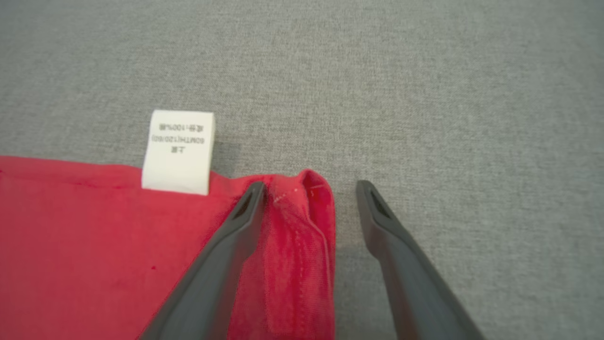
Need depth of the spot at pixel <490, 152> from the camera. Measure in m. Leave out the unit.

0.107

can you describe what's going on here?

a piece of red cloth with a white tag is lying on a grey woven surface. two dark gripper fingers reach in from the bottom, on either side of the cloth's bunched-up corner.

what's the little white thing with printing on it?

it's a fabric tag attached to the edge of the red cloth.

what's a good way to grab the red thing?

gently pinch its bunched-up corner

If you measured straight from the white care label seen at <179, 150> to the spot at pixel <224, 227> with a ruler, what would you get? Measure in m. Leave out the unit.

0.037

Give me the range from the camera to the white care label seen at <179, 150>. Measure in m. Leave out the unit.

0.091

